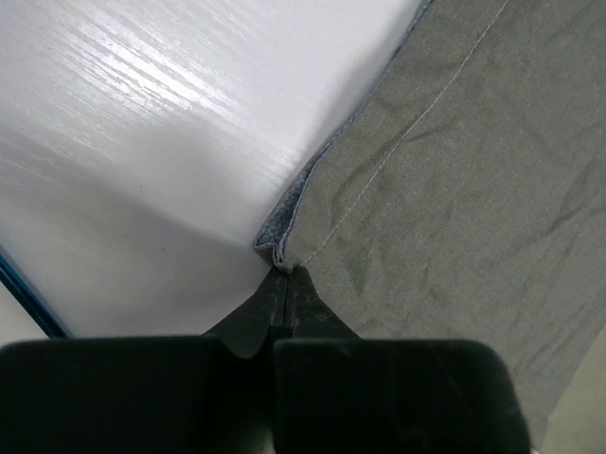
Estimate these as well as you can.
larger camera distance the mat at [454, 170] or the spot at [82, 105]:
mat at [454, 170]
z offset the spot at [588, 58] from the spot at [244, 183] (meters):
0.033
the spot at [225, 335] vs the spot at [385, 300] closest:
spot at [225, 335]
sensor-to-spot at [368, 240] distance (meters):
0.152
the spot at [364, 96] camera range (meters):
0.142
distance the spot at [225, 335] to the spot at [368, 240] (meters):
0.086
